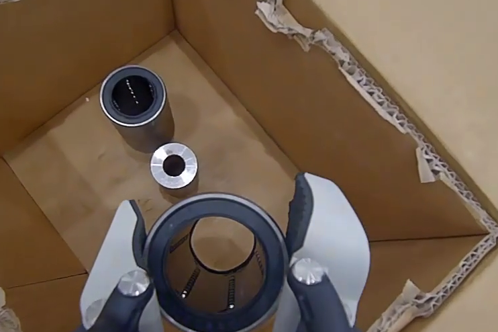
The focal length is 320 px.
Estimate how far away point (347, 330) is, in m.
0.07
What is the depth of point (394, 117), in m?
0.17
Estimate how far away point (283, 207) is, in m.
0.31
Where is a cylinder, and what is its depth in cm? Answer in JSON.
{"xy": [133, 95], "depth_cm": 26.6}
